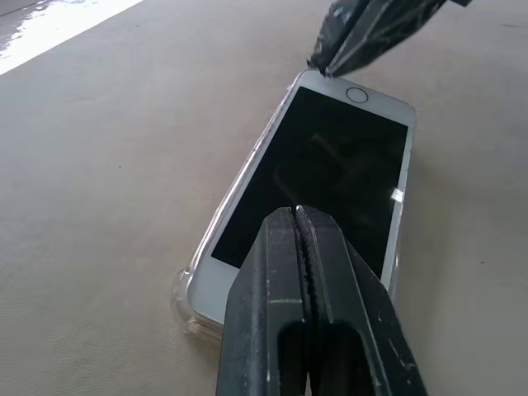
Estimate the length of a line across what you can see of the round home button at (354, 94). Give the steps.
Actual size ≈ 1.0 cm
Edges: (346, 94), (367, 94)
Apparent size = 367 − 346 = 21 px
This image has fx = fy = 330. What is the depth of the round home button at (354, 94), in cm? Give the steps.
Depth = focal length × actual size / apparent size = 330 × 1.0 / 21 = 15.7 cm
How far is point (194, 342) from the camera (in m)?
0.09
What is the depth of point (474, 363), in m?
0.10
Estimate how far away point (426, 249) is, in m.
0.12
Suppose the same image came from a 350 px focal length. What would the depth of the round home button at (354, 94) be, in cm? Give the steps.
Depth = focal length × actual size / apparent size = 350 × 1.0 / 21 = 16.7 cm
